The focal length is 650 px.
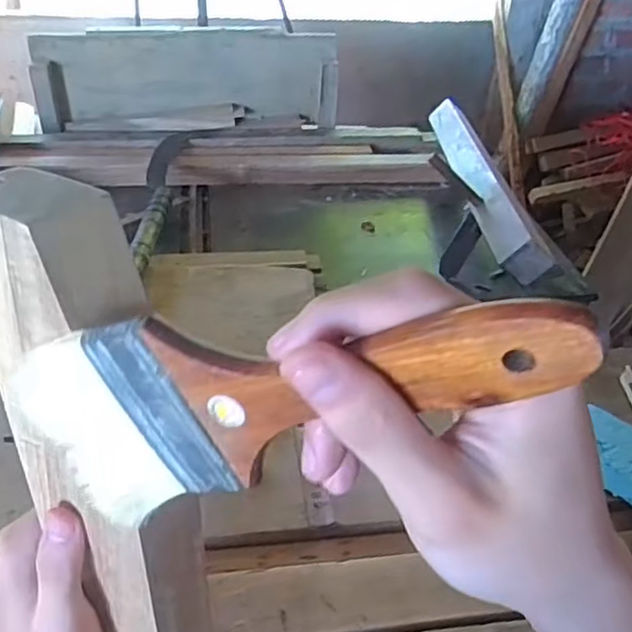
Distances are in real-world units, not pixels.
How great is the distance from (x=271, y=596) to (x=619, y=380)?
0.418 meters

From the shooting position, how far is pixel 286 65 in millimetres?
1267

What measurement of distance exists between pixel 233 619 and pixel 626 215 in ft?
7.204

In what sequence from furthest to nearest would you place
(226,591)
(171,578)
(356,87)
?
(356,87)
(226,591)
(171,578)

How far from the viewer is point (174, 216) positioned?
108.3 cm

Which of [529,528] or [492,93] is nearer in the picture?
[529,528]

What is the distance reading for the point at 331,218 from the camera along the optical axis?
1095 millimetres

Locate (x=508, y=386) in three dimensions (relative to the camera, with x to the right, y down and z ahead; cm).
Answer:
(5.0, 1.8, 16.6)

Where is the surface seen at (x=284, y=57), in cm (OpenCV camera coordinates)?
(-6.2, -50.3, 126.0)

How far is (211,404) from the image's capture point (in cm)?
20.8

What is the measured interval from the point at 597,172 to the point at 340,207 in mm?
1735

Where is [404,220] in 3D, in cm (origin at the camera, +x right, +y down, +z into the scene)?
(14.7, -15.9, 107.2)

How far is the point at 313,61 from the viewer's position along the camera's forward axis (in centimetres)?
126.3

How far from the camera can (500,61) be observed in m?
2.695

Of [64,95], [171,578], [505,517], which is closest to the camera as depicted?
[505,517]

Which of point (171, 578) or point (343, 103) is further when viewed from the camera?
point (343, 103)

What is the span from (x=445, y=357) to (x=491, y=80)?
9.277 feet

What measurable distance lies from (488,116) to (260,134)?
69.98 inches

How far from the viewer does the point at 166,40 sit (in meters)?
1.233

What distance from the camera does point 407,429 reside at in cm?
17.6

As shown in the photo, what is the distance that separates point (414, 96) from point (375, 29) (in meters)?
0.301

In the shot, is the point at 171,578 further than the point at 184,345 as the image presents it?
Yes

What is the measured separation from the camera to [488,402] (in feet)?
0.565
